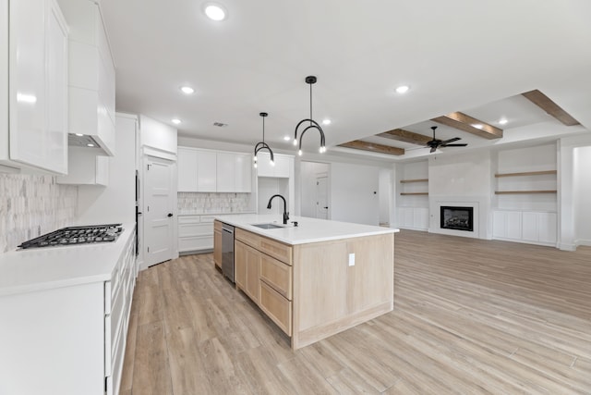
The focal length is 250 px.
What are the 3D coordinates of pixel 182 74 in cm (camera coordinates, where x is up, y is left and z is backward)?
(139, 128, -279)

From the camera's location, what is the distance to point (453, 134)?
6.22 meters

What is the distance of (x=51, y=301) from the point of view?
1125 mm

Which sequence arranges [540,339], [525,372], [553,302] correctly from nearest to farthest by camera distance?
[525,372] < [540,339] < [553,302]

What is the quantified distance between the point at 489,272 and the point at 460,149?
4.07 metres

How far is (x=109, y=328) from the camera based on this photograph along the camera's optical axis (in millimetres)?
1244

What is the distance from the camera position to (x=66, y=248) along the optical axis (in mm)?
1711

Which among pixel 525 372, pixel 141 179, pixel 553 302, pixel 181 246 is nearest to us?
pixel 525 372

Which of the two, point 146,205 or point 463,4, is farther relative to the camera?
point 146,205

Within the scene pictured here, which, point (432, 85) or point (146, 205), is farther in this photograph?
point (146, 205)

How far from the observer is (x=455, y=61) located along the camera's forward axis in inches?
98.9

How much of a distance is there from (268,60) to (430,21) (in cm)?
145

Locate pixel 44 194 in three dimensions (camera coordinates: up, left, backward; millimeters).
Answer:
(25, 2245, -2209)

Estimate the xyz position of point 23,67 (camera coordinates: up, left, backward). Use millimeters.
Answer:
(567, 1193, -1082)

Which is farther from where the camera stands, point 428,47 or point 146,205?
point 146,205

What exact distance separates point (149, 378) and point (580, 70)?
4.90 m

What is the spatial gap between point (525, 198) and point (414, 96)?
568cm

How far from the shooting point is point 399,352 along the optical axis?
6.40 feet

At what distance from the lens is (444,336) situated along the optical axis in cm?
217

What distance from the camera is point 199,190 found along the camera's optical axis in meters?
5.23

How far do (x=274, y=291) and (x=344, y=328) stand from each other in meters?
0.74

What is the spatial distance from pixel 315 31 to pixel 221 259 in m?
3.24

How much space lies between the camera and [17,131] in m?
1.03
